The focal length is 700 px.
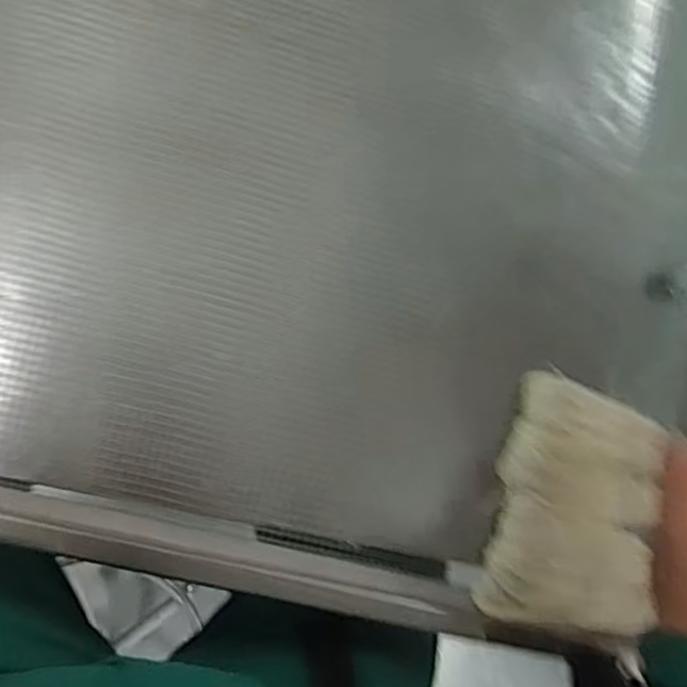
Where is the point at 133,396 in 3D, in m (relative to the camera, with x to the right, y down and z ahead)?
(-0.154, 0.038, 0.481)

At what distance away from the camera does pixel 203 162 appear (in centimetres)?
48.5

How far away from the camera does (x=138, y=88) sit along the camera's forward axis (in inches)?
18.85

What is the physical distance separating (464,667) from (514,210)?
34.7cm

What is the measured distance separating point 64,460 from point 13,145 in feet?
0.744

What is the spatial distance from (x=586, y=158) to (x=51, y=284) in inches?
16.47

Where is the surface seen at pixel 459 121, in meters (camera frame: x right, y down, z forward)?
(0.079, -0.172, 0.568)

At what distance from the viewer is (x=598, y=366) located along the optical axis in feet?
1.935

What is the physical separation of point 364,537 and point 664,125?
0.430 m

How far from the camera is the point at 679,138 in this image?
675mm

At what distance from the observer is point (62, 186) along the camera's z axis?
1.526ft

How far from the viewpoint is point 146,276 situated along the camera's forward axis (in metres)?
0.482

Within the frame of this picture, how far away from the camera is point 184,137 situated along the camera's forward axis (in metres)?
0.484

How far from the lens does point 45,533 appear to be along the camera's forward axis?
1.472 feet

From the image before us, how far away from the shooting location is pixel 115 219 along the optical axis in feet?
1.558

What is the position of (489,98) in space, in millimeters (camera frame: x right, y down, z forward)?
(102, -191, 575)
